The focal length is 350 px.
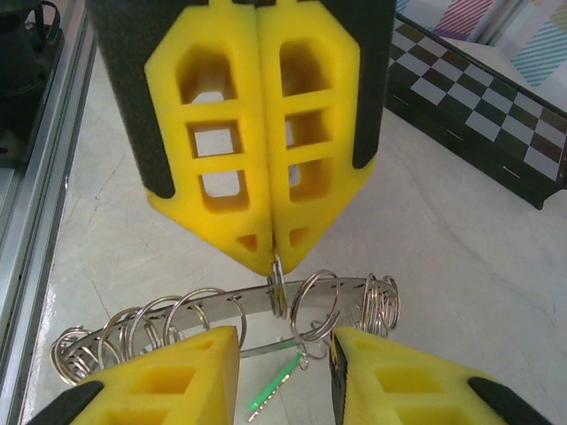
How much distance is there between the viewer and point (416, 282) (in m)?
0.320

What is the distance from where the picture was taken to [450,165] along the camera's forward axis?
43.3 centimetres

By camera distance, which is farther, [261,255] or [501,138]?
[501,138]

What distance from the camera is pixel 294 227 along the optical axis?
0.272 ft

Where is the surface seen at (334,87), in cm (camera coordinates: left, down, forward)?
(-1.1, -2.5, 6.8)

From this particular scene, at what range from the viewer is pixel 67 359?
0.380 feet

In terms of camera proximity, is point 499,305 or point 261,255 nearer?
point 261,255

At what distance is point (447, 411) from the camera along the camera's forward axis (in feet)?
0.187

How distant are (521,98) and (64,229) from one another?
58.8 cm

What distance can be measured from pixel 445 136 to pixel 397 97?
0.079m

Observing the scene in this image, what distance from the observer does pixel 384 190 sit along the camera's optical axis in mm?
378

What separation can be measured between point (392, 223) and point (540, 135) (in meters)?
0.269

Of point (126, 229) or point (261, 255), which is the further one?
point (126, 229)

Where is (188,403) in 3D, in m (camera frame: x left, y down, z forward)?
(0.015, 0.031, 0.057)

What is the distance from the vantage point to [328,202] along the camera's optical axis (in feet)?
0.266

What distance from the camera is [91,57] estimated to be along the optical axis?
1.251 feet

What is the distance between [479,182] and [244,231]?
1.422 ft

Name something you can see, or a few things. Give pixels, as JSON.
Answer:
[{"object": "keyring", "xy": [239, 306]}]
